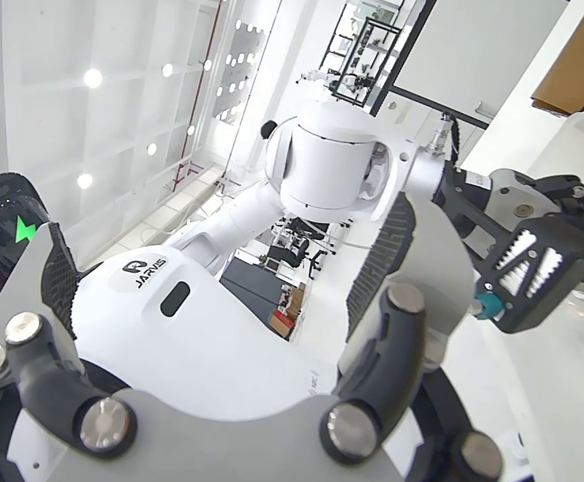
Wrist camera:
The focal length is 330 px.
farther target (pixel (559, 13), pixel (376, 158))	Pixel (559, 13).
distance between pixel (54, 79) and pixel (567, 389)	5.158 meters.
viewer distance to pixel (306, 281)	5.169 meters.
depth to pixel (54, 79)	3.586 meters.
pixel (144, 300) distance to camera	0.417 meters.
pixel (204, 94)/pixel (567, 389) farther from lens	Pixel (204, 94).
